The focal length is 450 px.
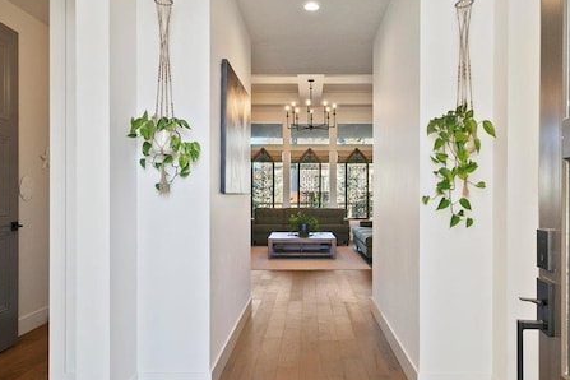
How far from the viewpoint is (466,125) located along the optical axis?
8.26ft

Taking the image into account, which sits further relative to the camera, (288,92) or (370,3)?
(288,92)

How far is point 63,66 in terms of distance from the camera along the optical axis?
114 inches

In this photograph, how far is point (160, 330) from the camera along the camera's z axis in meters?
2.75

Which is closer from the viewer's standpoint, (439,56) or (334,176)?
(439,56)

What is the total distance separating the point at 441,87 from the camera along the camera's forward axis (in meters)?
2.67

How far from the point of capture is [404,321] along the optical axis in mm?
3067

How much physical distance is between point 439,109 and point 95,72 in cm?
194

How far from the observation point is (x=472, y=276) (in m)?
2.63

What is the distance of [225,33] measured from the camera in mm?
3308

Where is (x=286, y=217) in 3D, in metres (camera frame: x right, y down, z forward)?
(0.05, 0.66, 10.73)

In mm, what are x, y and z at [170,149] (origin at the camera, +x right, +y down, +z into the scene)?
(-681, -239, 2724)

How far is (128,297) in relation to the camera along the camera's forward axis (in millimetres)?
2613

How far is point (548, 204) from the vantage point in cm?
103

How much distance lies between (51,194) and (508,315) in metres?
2.82

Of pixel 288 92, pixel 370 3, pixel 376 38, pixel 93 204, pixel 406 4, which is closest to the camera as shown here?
pixel 93 204

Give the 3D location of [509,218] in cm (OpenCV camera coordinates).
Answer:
(125, 16, 244)

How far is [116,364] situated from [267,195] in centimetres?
957

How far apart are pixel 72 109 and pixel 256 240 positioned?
781 centimetres

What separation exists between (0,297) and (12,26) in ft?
7.30

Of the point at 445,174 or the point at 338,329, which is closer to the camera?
the point at 445,174

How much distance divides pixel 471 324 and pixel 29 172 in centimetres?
379

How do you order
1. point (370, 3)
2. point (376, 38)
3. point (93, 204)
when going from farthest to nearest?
point (376, 38)
point (370, 3)
point (93, 204)
